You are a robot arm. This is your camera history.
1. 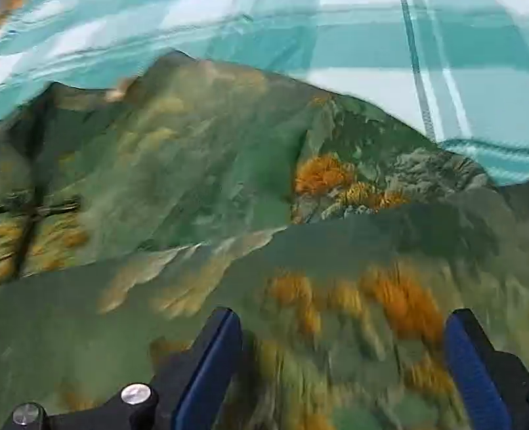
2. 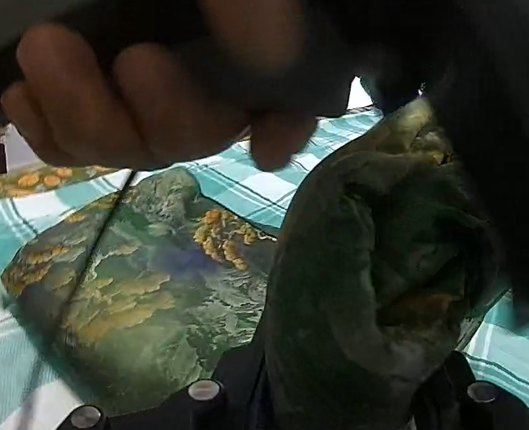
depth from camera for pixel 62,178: Approximately 587 mm.
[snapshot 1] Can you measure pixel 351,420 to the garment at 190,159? Approximately 155 mm.
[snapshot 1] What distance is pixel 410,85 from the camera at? Approximately 260 mm.
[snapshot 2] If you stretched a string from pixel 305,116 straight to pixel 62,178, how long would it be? Approximately 603 mm.
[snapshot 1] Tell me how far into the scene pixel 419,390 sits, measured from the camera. Approximately 107 mm.
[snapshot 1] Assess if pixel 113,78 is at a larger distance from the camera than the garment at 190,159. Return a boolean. True
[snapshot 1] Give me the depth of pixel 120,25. Approximately 424 mm.
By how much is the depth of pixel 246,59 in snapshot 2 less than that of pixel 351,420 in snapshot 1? 31 mm.
